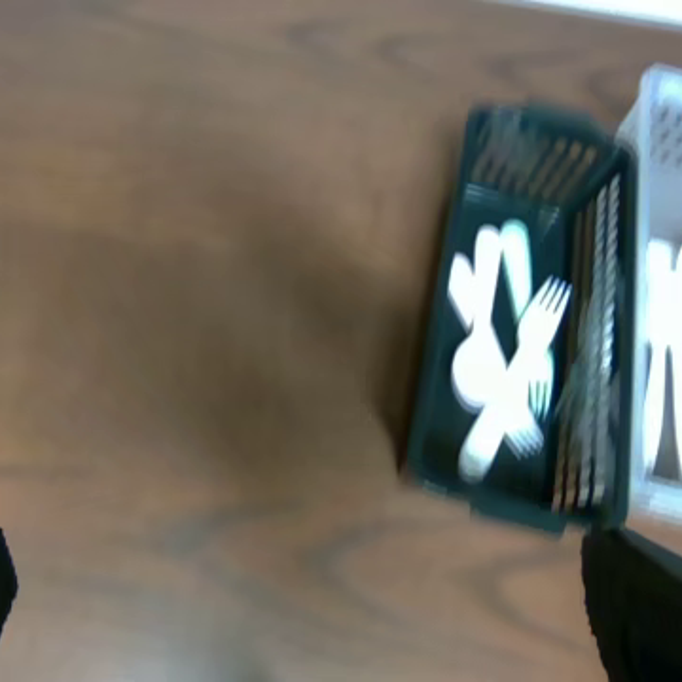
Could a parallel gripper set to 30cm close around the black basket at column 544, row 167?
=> Yes
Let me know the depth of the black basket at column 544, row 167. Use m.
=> 0.481
